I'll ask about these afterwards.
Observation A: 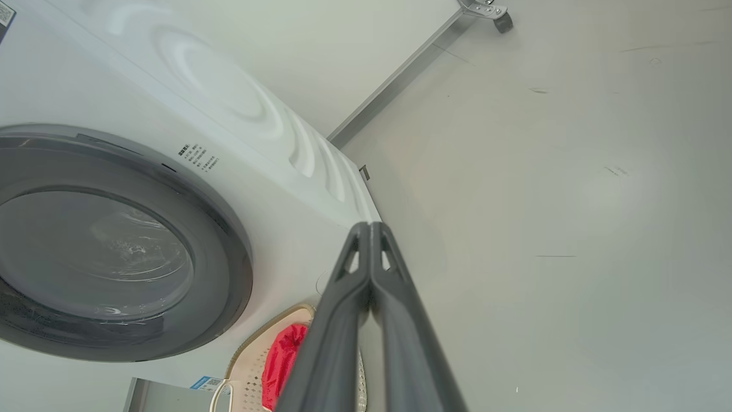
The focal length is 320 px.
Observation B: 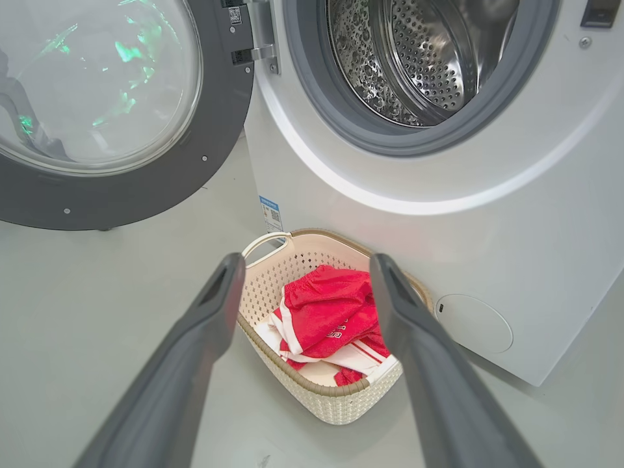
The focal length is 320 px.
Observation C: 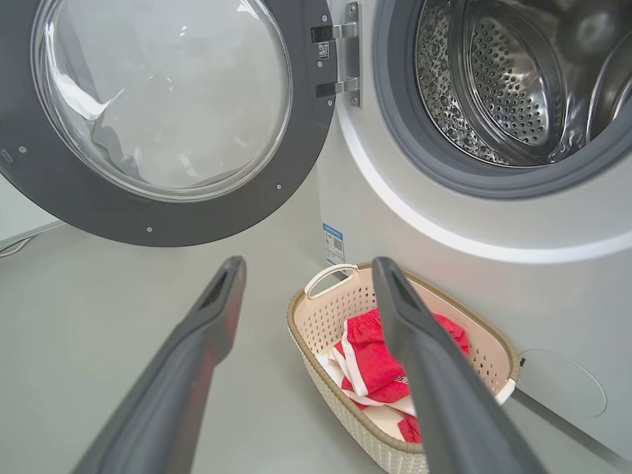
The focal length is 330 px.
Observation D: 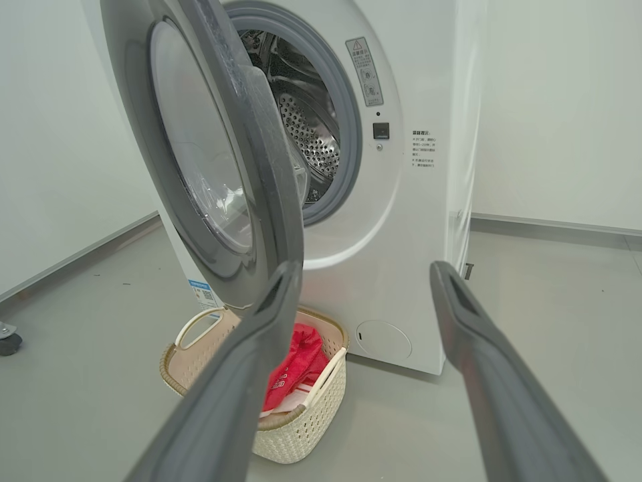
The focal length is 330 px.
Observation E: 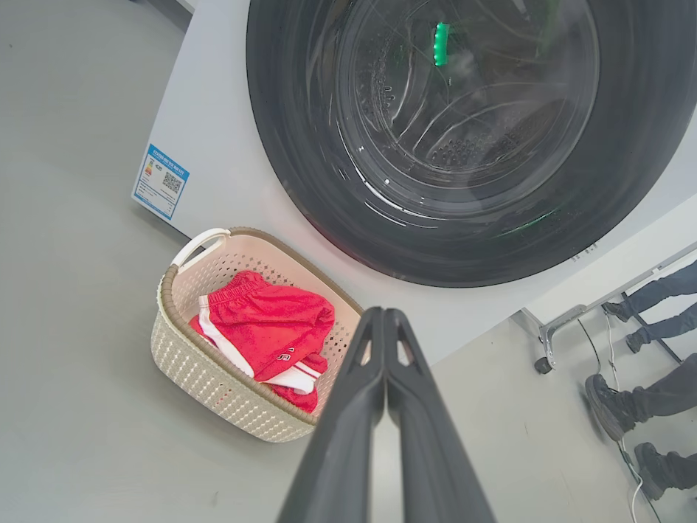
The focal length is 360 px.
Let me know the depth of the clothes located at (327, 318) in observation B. That's 16 inches.
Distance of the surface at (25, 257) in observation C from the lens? Roughly 36 inches.
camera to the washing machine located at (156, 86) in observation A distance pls That's 15 inches.
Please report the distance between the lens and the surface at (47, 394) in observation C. About 20 inches.
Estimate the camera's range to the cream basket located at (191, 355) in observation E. It's 16 inches away.
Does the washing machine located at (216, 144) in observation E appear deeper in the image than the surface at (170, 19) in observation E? No
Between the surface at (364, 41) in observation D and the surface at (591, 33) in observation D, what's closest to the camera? The closer one is the surface at (364, 41) in observation D.
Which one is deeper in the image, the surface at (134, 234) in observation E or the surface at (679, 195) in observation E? The more distant is the surface at (134, 234) in observation E.
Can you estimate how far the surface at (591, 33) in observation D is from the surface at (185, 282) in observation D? They're about 45 inches apart.
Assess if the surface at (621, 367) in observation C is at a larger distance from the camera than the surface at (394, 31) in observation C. No
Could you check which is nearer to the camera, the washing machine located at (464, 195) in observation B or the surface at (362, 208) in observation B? The washing machine located at (464, 195) in observation B is nearer the lens.
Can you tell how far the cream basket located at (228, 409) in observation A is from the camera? Somewhere near 22 inches.
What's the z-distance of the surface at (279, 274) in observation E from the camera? Roughly 21 inches.
